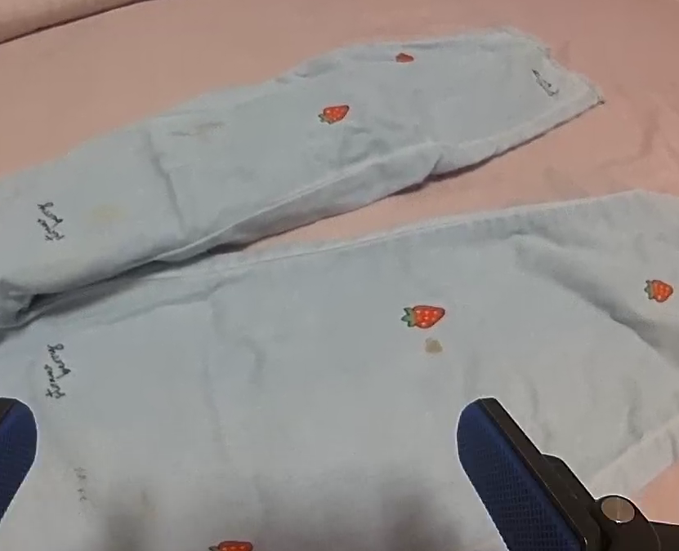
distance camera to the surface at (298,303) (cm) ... 25.3
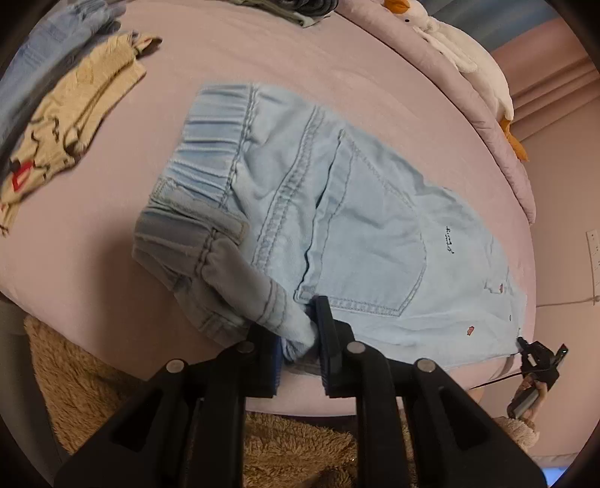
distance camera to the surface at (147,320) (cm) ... 10.1
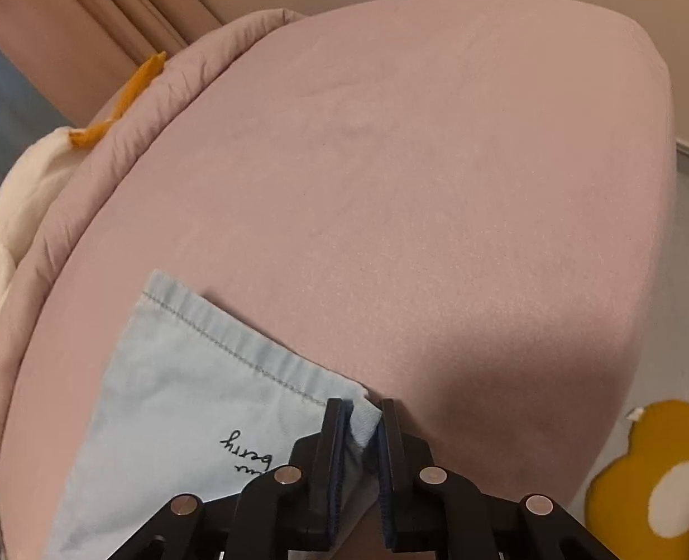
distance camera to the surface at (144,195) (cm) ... 35.1
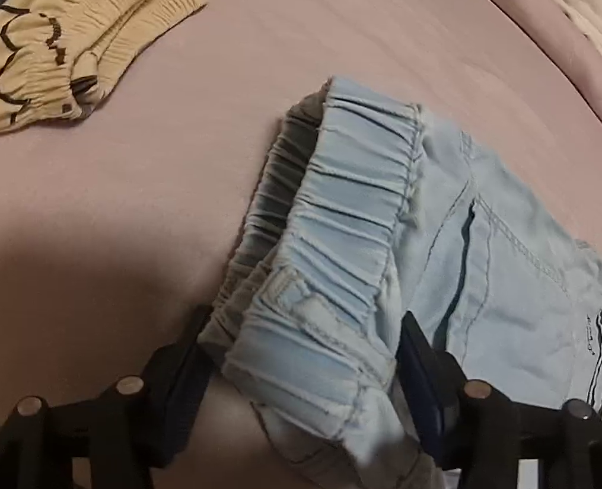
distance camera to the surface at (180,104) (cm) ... 13.4
